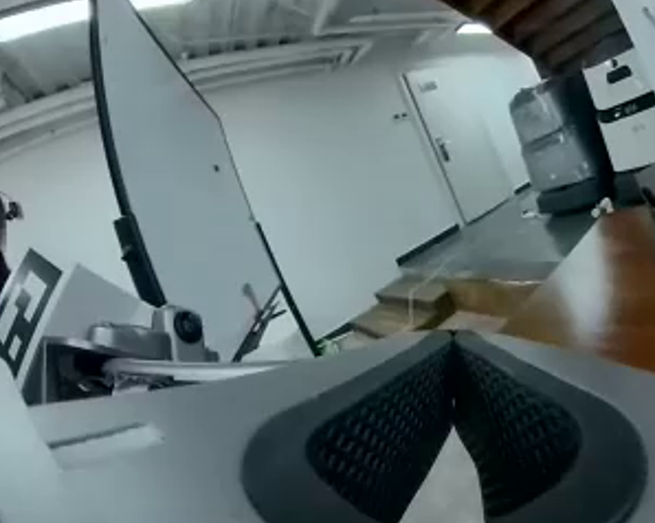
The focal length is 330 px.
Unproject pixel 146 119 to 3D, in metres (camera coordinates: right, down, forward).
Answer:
(-0.425, -0.285, 0.722)

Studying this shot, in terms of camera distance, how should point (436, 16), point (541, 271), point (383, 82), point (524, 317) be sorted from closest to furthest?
point (524, 317), point (541, 271), point (436, 16), point (383, 82)

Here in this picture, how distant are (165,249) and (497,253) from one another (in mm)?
2162

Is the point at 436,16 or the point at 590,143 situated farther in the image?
the point at 436,16

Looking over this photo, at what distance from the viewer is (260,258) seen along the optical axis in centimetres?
152.1

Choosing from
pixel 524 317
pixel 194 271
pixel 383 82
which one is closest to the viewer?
pixel 524 317

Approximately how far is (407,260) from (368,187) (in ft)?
2.75

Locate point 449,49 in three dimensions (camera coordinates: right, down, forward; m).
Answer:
(1.446, -2.740, 3.537)

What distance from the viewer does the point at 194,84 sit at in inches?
109.48

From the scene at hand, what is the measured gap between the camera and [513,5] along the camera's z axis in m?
1.85

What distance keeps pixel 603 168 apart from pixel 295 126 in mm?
2733

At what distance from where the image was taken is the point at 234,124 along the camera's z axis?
2977 millimetres

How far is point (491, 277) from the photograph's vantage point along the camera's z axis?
1.91m

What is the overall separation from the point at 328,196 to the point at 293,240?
52.1 centimetres

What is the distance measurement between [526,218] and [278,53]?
2.67m

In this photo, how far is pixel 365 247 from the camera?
3.28m

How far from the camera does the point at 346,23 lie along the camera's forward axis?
8.382 feet

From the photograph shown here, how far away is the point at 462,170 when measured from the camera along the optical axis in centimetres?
356.6

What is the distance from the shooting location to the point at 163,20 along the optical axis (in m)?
2.16

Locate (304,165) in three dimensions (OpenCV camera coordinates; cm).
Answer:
(-24.2, -87.2, 314.1)

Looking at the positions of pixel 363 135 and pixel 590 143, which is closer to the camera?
pixel 590 143

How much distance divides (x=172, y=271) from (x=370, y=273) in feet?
8.97

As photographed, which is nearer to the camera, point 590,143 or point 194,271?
point 194,271
